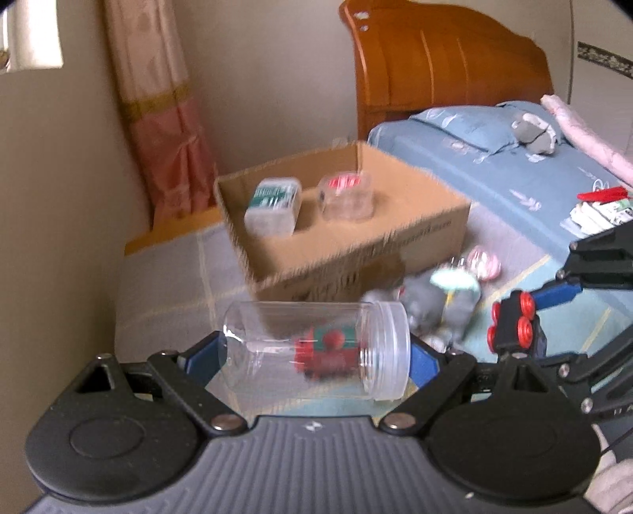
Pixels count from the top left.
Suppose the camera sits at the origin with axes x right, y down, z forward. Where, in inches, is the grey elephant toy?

(4.3, 1.3, 9.7)

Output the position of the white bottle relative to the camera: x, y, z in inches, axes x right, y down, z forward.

(-1.9, -2.8, 13.8)

